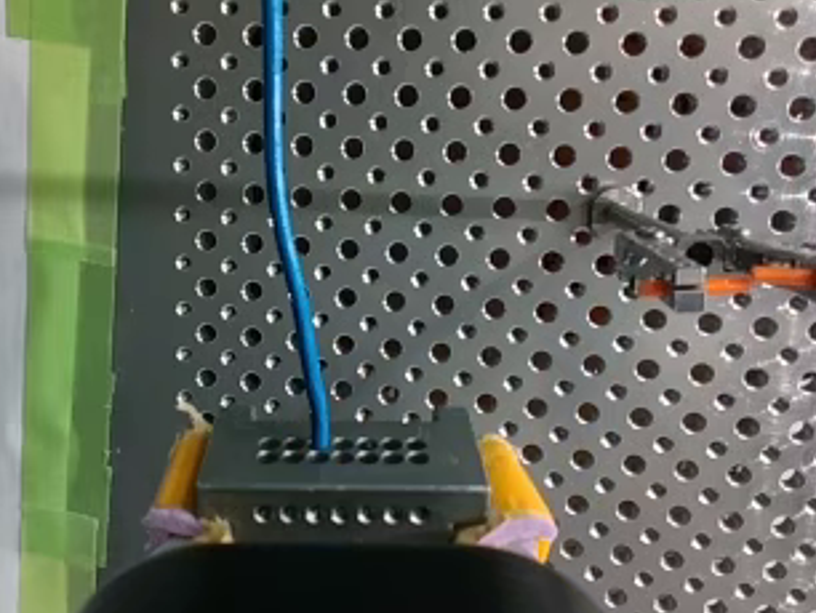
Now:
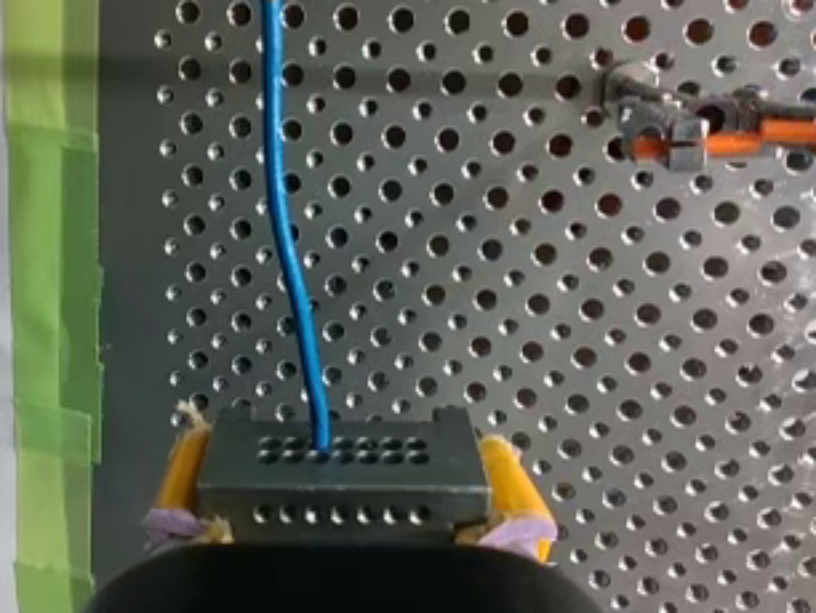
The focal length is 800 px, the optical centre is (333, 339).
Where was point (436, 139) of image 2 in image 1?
[436, 255]
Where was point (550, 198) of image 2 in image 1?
[544, 309]
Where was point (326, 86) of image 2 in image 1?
[334, 207]
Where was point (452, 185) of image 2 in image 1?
[452, 296]
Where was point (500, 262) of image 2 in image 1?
[498, 368]
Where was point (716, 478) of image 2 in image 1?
[712, 575]
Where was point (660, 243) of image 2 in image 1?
[648, 351]
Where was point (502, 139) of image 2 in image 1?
[498, 256]
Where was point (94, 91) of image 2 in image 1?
[114, 211]
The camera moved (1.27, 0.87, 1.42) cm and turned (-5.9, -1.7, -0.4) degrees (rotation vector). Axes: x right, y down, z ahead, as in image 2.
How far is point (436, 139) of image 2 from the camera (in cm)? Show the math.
In image 1: (436, 255)
Lens distortion: small
Without the rotation = (436, 255) rotated by (5.9, 1.7, 0.4) degrees = (463, 171)
Parallax in y = 171 - 139 = 32 px
Pixels from centre = 171 - 339 = -168 px
Depth = (focal length · move down - pixels from centre · move ahead) / parallax = (800 · 0.87 - (-168) · 1.42) / 32 = (696 - (-238.56)) / 32 = 934.56 / 32 = 29.2 cm
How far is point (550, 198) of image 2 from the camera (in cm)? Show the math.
In image 1: (544, 309)
Lens distortion: small
Without the rotation = (544, 309) rotated by (5.9, 1.7, 0.4) degrees = (572, 227)
Parallax in y = 227 - 198 = 29 px
Pixels from centre = 227 - 339 = -112 px
Depth = (focal length · move down - pixels from centre · move ahead) / parallax = (800 · 0.87 - (-112) · 1.42) / 29 = (696 - (-159.04)) / 29 = 855.04 / 29 = 29.5 cm
